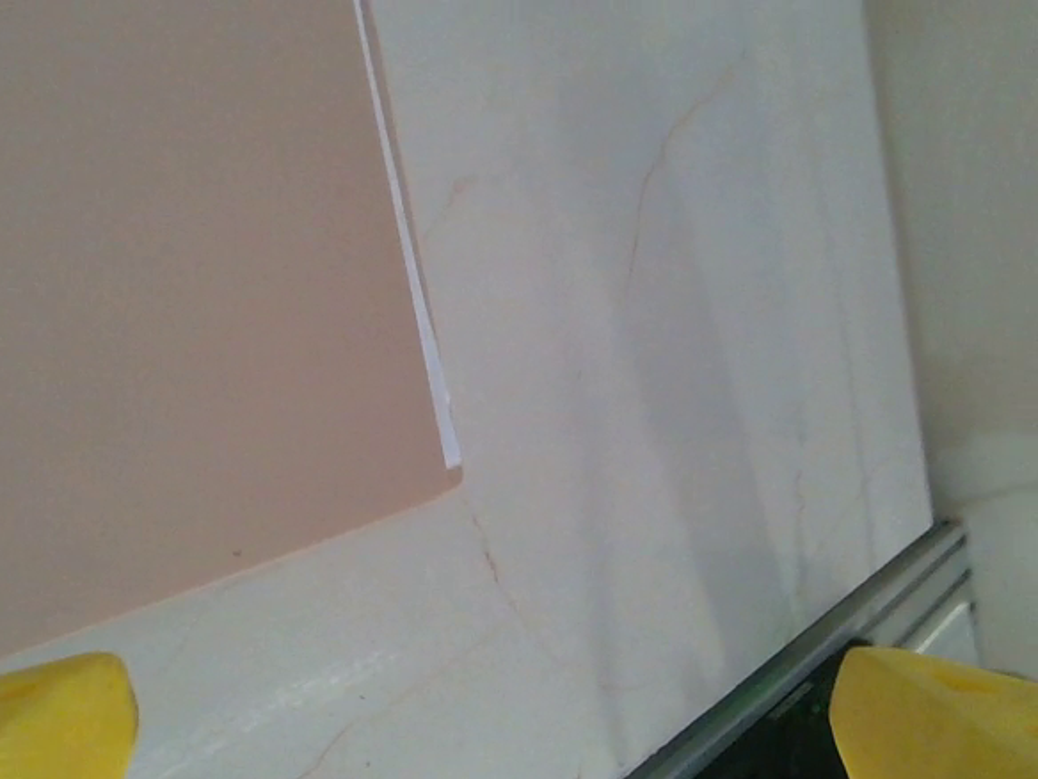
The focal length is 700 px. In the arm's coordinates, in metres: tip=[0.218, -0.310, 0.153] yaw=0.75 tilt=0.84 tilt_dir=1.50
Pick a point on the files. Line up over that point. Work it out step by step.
Files: at (416, 285)
Spot straight below the gripper: (177, 581)
Error right in the image ≈ 0.080 m
Error up in the image ≈ 0.099 m
Image right, in the arm's axes = (cos(yaw), sin(yaw)) = (cos(0.75), sin(0.75)) = (0.732, 0.682)
Image up, in the arm's axes = (-sin(yaw), cos(yaw)) = (-0.682, 0.732)
Move = error right × image right + error up × image up = 0.080 × (0.732, 0.682) + 0.099 × (-0.682, 0.732) = (-0.009, 0.127) m
Goal = tip + move = (0.218, -0.310) + (-0.009, 0.127) = (0.209, -0.183) m
Length of the move = √((-0.009)² + 0.127²) = 0.127 m
Lined up before moving (within 0.02 m)? 0.127 ≥ 0.02, so no
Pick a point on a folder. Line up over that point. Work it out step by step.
Folder: at (132, 285)
Spot straight below the gripper: (177, 581)
Error right in the image ≈ -0.015 m
Error up in the image ≈ 0.084 m
Image right, in the arm's axes = (cos(yaw), sin(yaw)) = (cos(0.75), sin(0.75)) = (0.732, 0.682)
Image up, in the arm's axes = (-sin(yaw), cos(yaw)) = (-0.682, 0.732)
Move = error right × image right + error up × image up = -0.015 × (0.732, 0.682) + 0.084 × (-0.682, 0.732) = (-0.068, 0.051) m
Goal = tip + move = (0.218, -0.310) + (-0.068, 0.051) = (0.150, -0.259) m
Length of the move = √((-0.068)² + 0.051²) = 0.085 m
Lined up before moving (within 0.02 m)? 0.085 ≥ 0.02, so no
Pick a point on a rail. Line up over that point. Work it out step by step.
Rail: at (790, 676)
Spot straight below the gripper: (177, 581)
Error right in the image ≈ 0.335 m
Error up in the image ≈ -0.085 m
Image right, in the arm's axes = (cos(yaw), sin(yaw)) = (cos(0.75), sin(0.75)) = (0.732, 0.682)
Image up, in the arm's axes = (-sin(yaw), cos(yaw)) = (-0.682, 0.732)
Move = error right × image right + error up × image up = 0.335 × (0.732, 0.682) + (-0.085) × (-0.682, 0.732) = (0.303, 0.166) m
Goal = tip + move = (0.218, -0.310) + (0.303, 0.166) = (0.521, -0.144) m
Length of the move = √(0.303² + 0.166²) = 0.345 m
Lined up before moving (within 0.02 m)? 0.345 ≥ 0.02, so no
